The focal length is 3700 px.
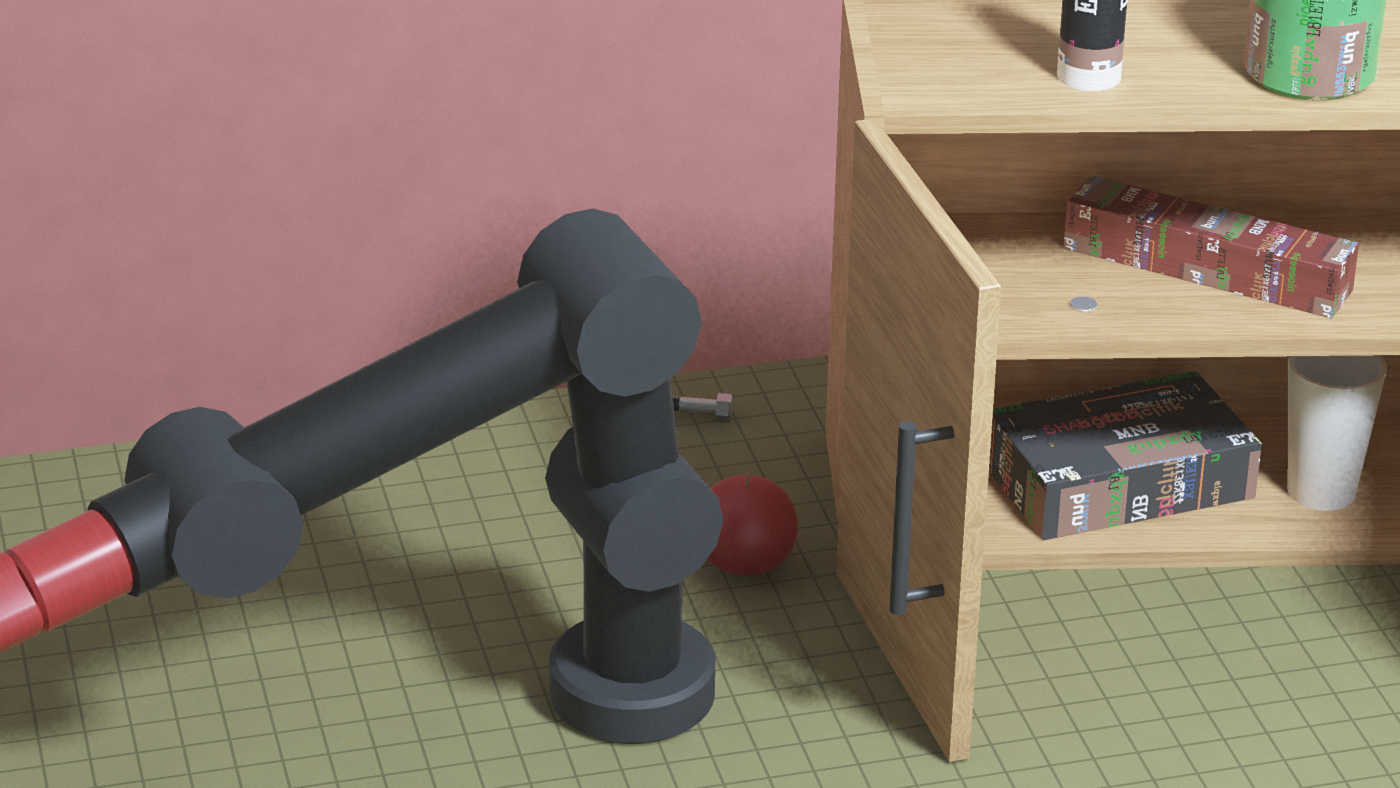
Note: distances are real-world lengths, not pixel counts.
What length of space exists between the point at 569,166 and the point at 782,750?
32.58 inches

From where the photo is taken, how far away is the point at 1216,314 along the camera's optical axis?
8.344 feet

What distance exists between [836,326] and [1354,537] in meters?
0.40

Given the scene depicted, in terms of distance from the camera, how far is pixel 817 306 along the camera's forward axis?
3256mm

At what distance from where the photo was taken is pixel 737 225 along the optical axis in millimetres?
3191

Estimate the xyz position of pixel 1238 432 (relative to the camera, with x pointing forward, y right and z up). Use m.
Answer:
(2.650, 0.385, -0.028)

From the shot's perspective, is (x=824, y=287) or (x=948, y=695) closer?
(x=948, y=695)

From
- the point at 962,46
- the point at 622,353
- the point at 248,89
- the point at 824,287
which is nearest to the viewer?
the point at 622,353

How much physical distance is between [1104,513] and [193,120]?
0.85 metres

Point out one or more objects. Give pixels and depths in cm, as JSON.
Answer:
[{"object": "cup", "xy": [1330, 425], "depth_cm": 260.7}]

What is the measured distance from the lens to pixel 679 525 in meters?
2.36

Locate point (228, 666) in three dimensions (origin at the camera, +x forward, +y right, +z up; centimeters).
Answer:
(249.7, -31.8, -18.4)

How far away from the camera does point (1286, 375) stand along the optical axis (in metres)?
2.75

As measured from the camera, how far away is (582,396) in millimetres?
2315

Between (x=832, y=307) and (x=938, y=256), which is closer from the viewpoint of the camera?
(x=938, y=256)

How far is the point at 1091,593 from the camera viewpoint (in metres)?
2.58

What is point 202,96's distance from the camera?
117.99 inches

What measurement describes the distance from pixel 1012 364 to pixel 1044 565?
18.9cm
